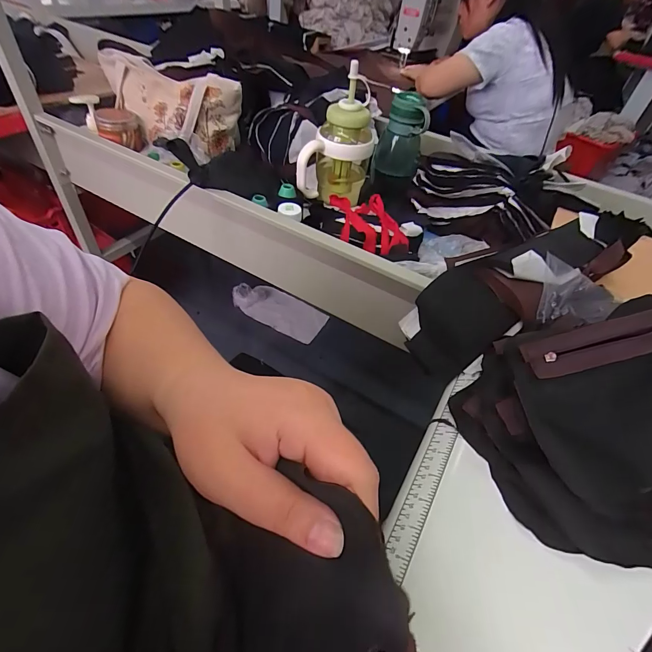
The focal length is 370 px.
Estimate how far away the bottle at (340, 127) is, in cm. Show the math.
Opposite edges: (356, 60), (312, 199)
True size ~ 26.8 cm
Size in pixels = sqrt((356 - 312)**2 + (199 - 60)**2) = 146 px
Distance from the camera = focal length * true size / size in pixels = 370 * 26.8 / 146 = 67.9 cm
